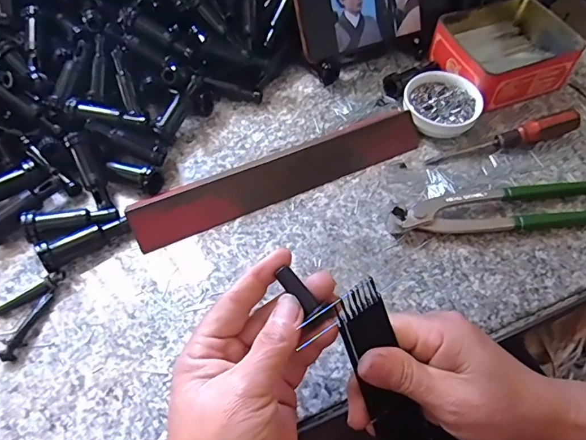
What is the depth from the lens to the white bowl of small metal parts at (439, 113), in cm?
43.3
